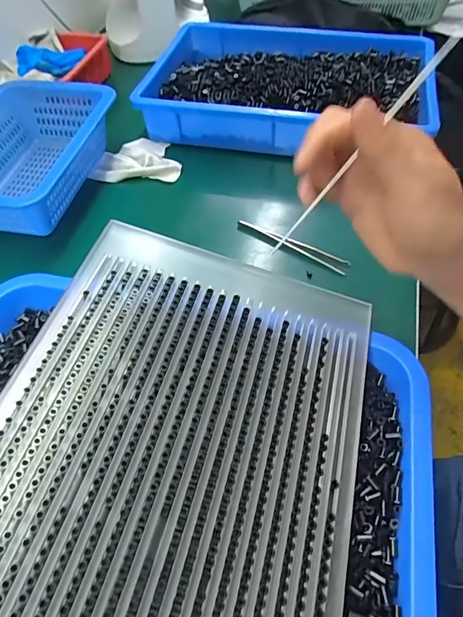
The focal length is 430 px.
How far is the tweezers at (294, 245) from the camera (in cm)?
45.2
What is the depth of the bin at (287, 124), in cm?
58.8
